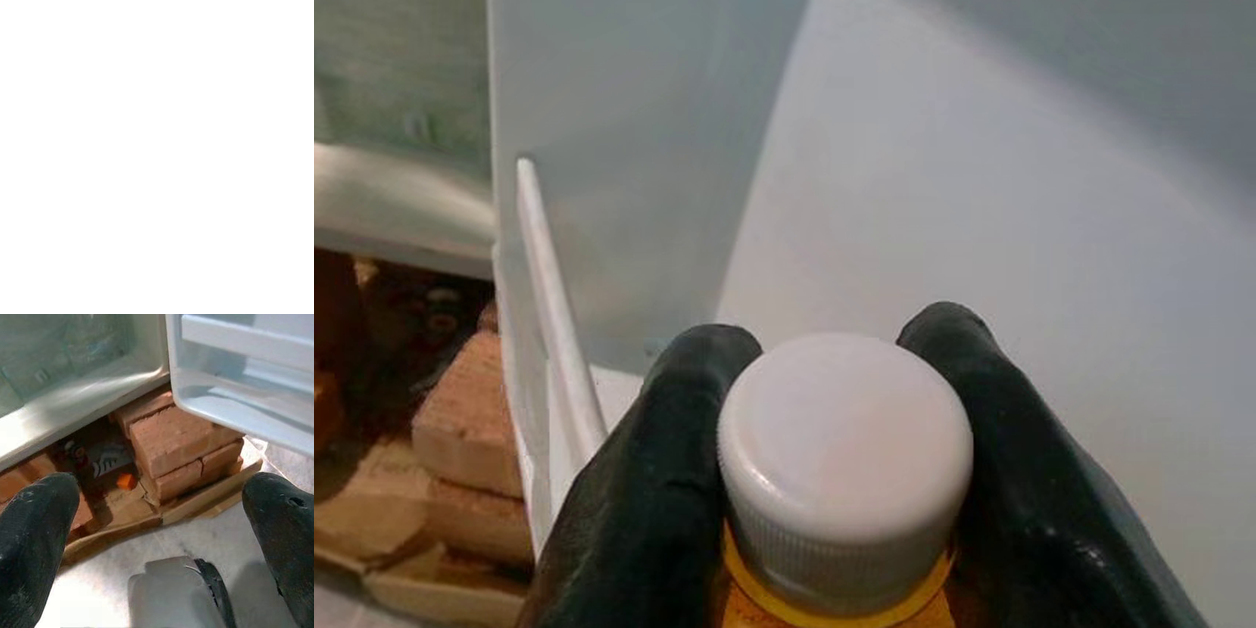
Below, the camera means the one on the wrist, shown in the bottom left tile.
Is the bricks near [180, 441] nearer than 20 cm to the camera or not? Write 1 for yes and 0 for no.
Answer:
0
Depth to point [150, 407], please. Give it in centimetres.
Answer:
Its depth is about 49 cm.
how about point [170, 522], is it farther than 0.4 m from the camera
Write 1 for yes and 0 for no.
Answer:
1
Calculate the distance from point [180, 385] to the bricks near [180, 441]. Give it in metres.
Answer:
About 0.11 m apart.
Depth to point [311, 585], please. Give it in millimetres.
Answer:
66 mm or so.
